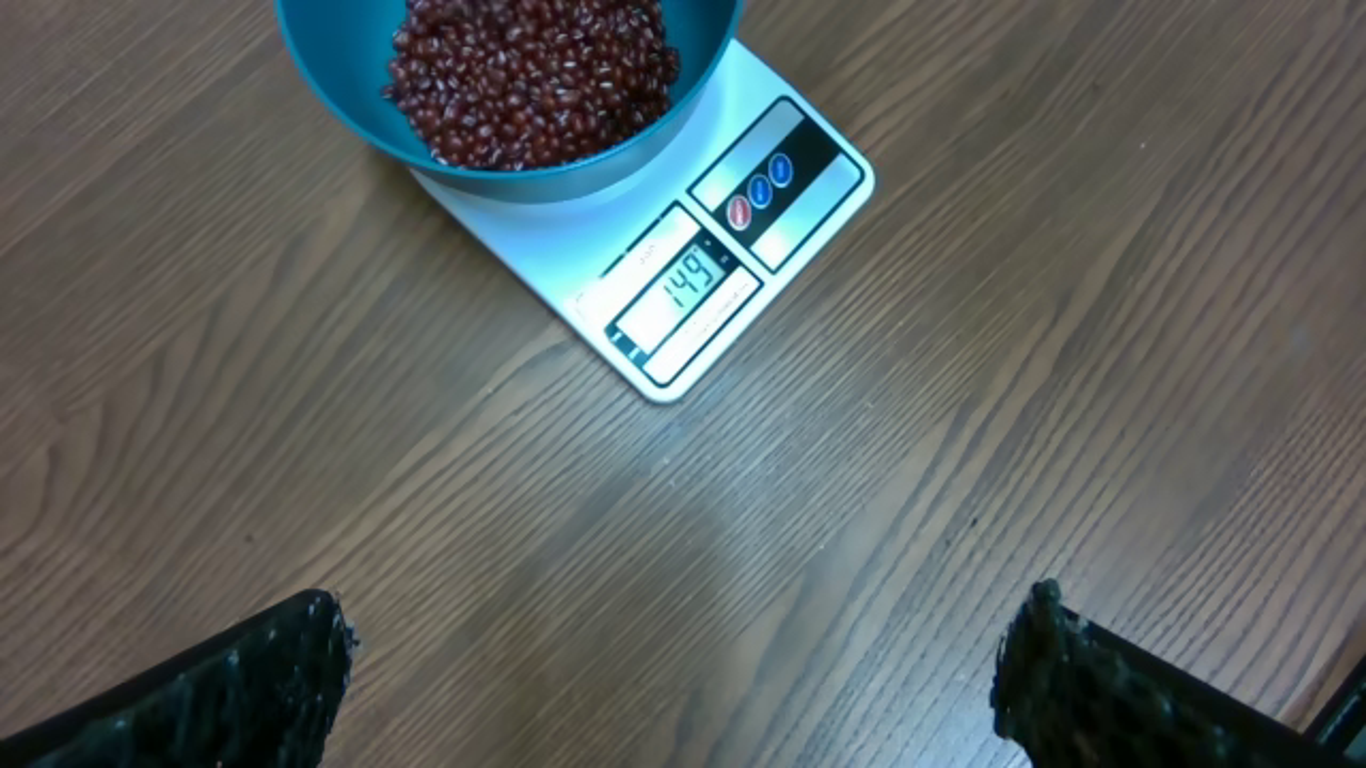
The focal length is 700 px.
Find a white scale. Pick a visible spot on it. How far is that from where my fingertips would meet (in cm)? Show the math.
Where the fingertips would meet: pixel (678, 631), depth ≈ 9.5 cm
White scale: pixel (662, 257), depth ≈ 31.3 cm
Forward = object depth − fingertip depth = 31.3 − 9.5 = 21.8 cm
Right of the fingertips ≈ -0.9 cm
Down from the fingertips ≈ -9.2 cm
Straight-line distance = √(forward² + right² + down²) = √(21.8² + (-0.9)² + (-9.2)²) = 23.7 cm
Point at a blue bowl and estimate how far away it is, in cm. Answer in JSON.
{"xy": [338, 77], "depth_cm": 25.6}
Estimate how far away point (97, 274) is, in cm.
32.7
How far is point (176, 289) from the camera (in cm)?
32.7
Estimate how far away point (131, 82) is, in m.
0.343
